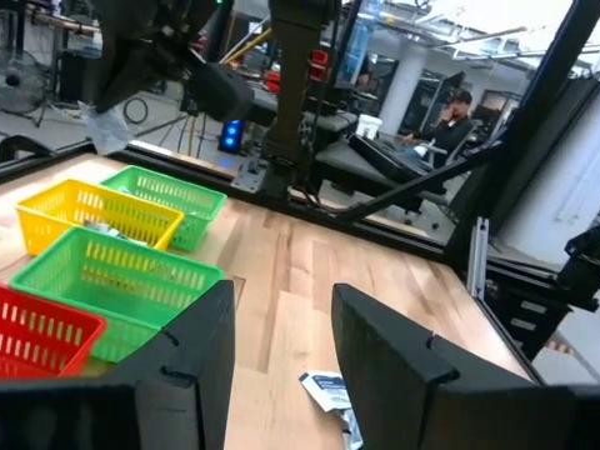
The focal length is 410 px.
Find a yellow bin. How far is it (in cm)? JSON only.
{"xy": [74, 201], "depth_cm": 52.6}
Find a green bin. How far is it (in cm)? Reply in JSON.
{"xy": [106, 275], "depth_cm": 41.4}
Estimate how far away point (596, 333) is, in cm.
254.7
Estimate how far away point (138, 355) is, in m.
0.07
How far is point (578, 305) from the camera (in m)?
0.77
